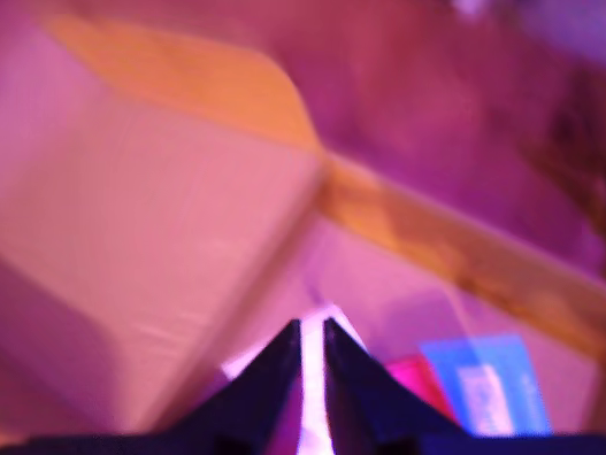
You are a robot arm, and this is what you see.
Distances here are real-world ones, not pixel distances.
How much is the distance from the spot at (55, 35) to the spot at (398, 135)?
25.9 centimeters.
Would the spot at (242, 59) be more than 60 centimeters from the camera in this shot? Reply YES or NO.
NO.
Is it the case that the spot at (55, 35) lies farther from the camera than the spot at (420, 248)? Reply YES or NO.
YES.
